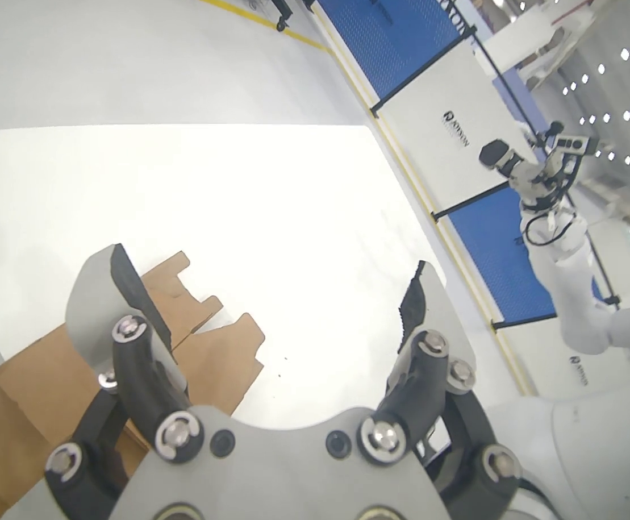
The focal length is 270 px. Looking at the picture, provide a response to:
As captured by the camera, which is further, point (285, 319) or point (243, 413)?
point (285, 319)

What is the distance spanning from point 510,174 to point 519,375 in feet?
12.668

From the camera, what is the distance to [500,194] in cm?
286.5

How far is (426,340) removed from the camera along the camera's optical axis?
0.088 metres

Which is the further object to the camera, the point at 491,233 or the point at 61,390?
the point at 491,233

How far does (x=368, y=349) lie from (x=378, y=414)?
449mm

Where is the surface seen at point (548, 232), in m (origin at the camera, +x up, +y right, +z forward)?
(0.053, 0.446, 0.545)

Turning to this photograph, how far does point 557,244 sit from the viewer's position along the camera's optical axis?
0.578m

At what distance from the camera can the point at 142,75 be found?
1049 millimetres

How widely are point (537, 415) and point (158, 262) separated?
2.333 feet

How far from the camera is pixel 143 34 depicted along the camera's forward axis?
1127mm

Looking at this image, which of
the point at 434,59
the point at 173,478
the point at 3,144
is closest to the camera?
the point at 173,478

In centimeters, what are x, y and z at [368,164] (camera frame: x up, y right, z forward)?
(27.7, 15.5, 80.0)

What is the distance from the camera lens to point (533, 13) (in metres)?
3.472

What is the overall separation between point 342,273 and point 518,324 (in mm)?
3675

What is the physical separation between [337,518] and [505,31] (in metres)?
5.465

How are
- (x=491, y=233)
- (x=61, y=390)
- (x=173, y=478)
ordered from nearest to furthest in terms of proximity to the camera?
1. (x=173, y=478)
2. (x=61, y=390)
3. (x=491, y=233)

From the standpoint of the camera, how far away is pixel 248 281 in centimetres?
33.2

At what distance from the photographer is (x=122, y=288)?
0.280 ft

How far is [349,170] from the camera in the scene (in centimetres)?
69.1

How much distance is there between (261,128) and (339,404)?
467 millimetres

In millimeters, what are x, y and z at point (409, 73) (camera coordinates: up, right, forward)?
(1981, 1016, 2884)

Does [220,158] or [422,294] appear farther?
[220,158]
